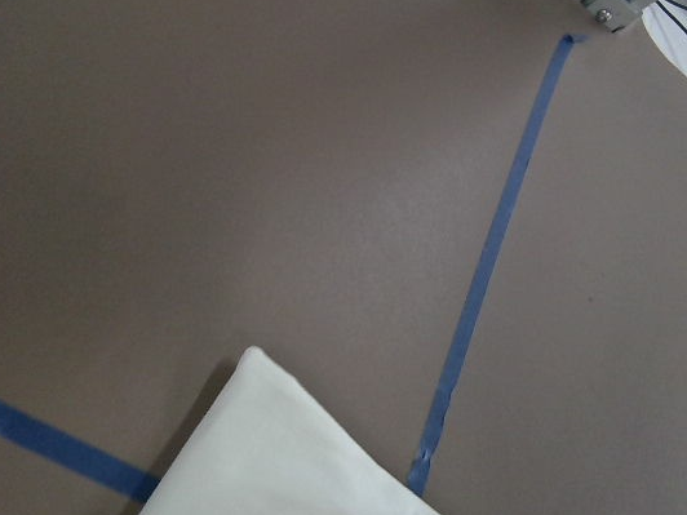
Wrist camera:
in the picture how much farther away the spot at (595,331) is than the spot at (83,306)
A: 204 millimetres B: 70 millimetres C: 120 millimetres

C

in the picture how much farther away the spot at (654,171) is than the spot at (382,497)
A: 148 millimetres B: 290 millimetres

A

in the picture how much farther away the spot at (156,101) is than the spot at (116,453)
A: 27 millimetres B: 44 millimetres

B

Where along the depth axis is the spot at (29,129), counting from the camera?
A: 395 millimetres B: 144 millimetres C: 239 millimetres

C

